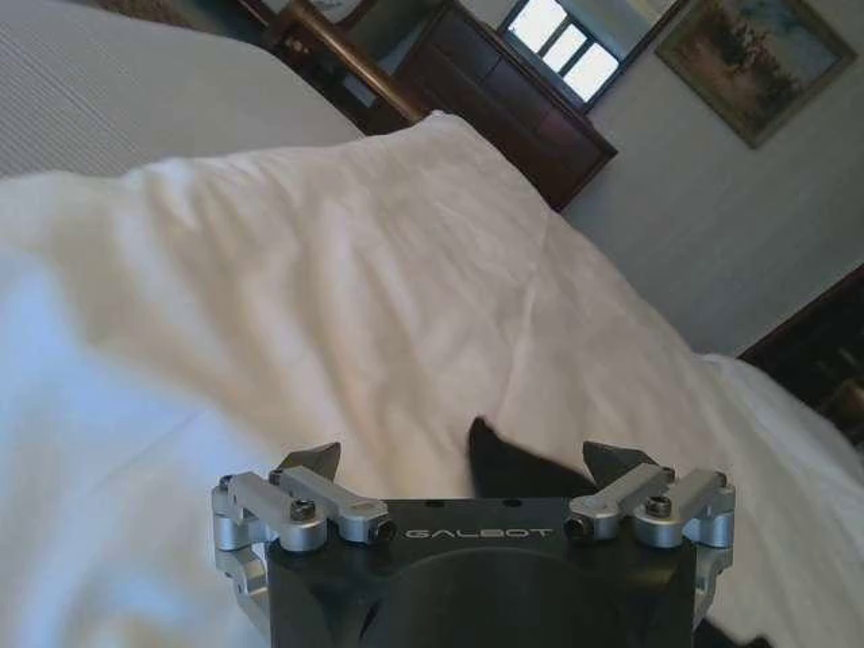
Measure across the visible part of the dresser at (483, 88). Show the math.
Actual size ≈ 113.6 cm
Edges: (420, 35), (591, 178)
Apparent size = √((591 − 420)² + (178 − 35)²) = 223 px
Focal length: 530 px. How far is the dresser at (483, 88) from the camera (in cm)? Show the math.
Depth = focal length × actual size ÷ apparent size = 530 × 113.6 ÷ 223 = 270.0 cm
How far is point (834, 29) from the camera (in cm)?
273.2
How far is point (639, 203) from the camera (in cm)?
322.0
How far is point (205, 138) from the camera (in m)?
0.779
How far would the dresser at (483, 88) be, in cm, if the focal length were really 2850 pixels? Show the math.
Depth = focal length × actual size ÷ apparent size = 2850 × 113.6 ÷ 223 = 1451.8 cm
